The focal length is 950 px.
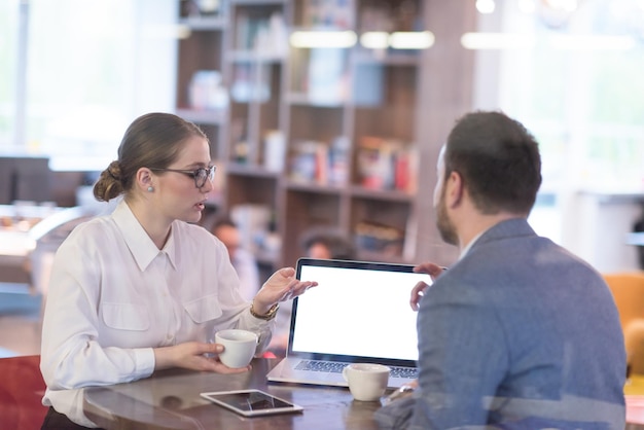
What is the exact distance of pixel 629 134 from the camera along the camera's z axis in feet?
16.7

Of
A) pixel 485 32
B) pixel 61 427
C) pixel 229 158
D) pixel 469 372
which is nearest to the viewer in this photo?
pixel 469 372

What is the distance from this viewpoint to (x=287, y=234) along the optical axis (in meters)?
5.46

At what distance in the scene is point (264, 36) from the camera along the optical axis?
5574 mm

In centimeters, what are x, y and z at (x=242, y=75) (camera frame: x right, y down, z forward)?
(-49, -85, 576)

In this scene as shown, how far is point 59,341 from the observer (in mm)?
1757

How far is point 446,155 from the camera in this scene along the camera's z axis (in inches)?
58.0

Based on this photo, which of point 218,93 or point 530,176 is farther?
point 218,93

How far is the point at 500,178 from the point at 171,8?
4365 mm

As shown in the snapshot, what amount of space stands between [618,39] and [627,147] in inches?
25.6

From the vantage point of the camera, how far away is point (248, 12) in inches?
226

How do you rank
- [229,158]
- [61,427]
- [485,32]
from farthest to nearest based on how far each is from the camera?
[229,158] → [485,32] → [61,427]

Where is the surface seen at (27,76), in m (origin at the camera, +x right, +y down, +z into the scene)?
(-1.01, -0.48, 3.25)

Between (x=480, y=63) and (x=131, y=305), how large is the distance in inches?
114

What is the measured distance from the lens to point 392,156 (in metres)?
4.89

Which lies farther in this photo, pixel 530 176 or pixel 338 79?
pixel 338 79

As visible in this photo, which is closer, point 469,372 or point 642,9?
point 469,372

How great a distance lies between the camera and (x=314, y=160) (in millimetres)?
5332

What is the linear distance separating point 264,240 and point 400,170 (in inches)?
42.4

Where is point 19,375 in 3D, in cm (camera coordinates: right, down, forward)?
(-69, 36, 214)

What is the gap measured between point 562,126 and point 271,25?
1773 mm

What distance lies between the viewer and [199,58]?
19.9 feet

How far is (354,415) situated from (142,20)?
3513 mm
